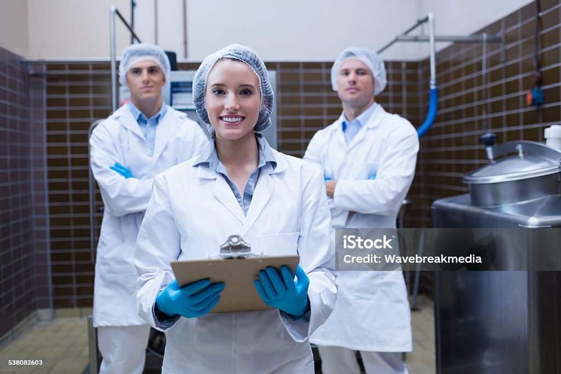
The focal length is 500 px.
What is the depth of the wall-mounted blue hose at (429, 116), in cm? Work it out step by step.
Edge pixels: (437, 88), (421, 137)
Actual size ≈ 27.5 cm
Apparent size = √((437 - 421)² + (137 - 88)²) = 52 px
Distance = focal length · actual size / apparent size = 500 · 27.5 / 52 = 264.4 cm
